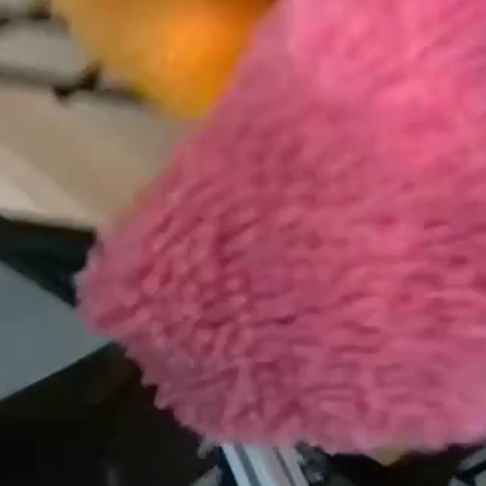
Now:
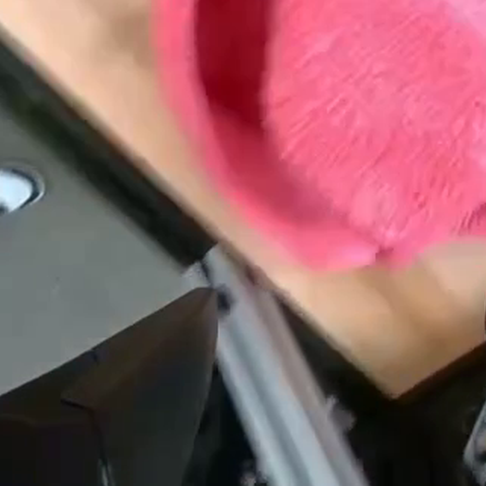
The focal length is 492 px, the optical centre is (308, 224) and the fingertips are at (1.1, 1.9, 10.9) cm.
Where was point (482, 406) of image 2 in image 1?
[449, 483]
